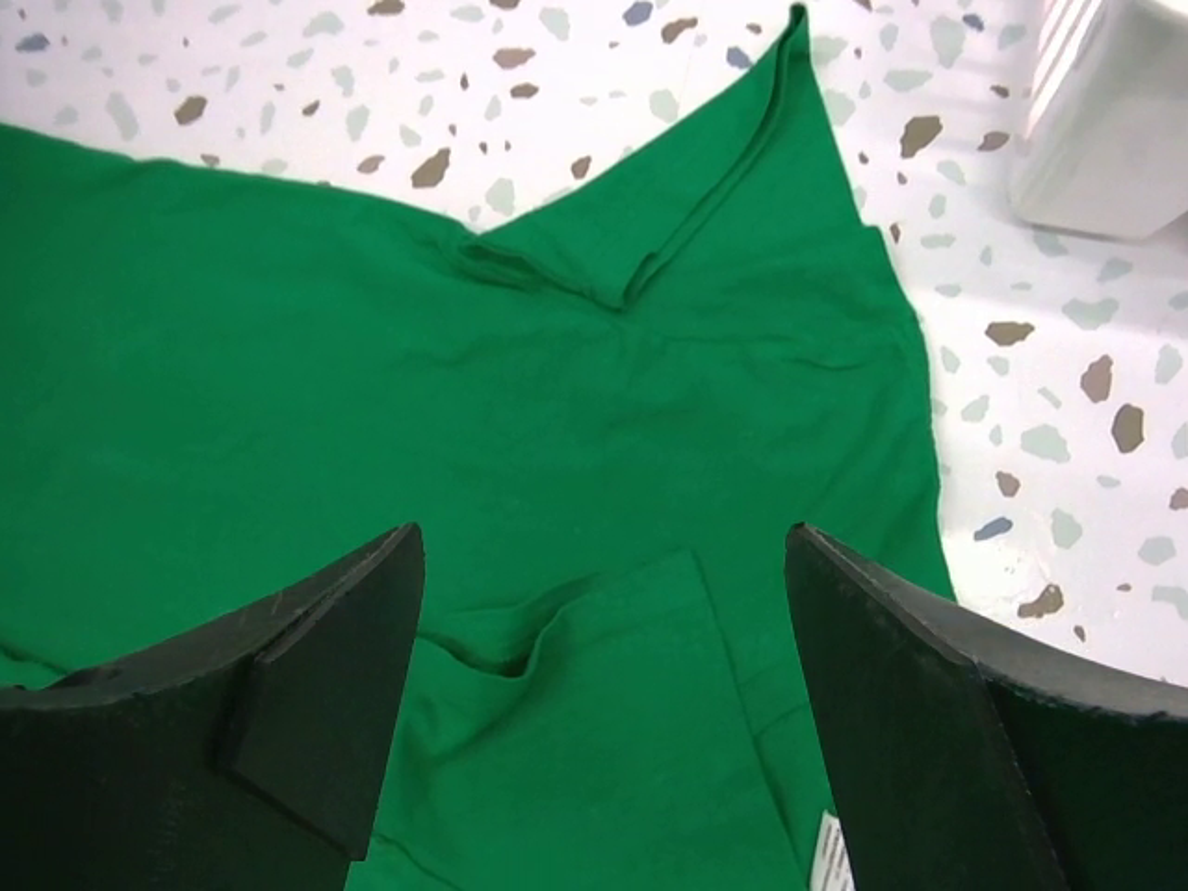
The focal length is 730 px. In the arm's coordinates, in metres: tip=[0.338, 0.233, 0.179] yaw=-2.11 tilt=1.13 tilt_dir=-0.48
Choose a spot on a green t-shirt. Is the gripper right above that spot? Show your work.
Green t-shirt: pixel (604, 390)
Spot straight below the gripper: (656, 594)
Error right in the picture ≈ -0.020 m
Error up in the picture ≈ 0.087 m
Picture right, in the arm's axes = (cos(yaw), sin(yaw)) = (cos(-2.11), sin(-2.11)) = (-0.513, -0.858)
Picture up, in the arm's axes = (-sin(yaw), cos(yaw)) = (0.858, -0.513)
Move = error right × picture right + error up × picture up = -0.020 × (-0.513, -0.858) + 0.087 × (0.858, -0.513) = (0.085, -0.027) m
New position = tip + move = (0.338, 0.233) + (0.085, -0.027) = (0.423, 0.206) m
Distance to move = √(0.085² + (-0.027)²) = 0.089 m
Lined up (within 0.02 m)? 0.089 ≥ 0.02, so no
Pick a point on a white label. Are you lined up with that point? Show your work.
White label: pixel (830, 862)
Spot straight below the gripper: (656, 594)
Error right in the picture ≈ 0.065 m
Error up in the picture ≈ -0.100 m
Picture right, in the arm's axes = (cos(yaw), sin(yaw)) = (cos(-2.11), sin(-2.11)) = (-0.513, -0.858)
Picture up, in the arm's axes = (-sin(yaw), cos(yaw)) = (0.858, -0.513)
Move = error right × picture right + error up × picture up = 0.065 × (-0.513, -0.858) + (-0.100) × (0.858, -0.513) = (-0.119, -0.004) m
New position = tip + move = (0.338, 0.233) + (-0.119, -0.004) = (0.219, 0.229) m
Distance to move = √((-0.119)² + (-0.004)²) = 0.119 m
Lined up (within 0.02 m)? 0.119 ≥ 0.02, so no
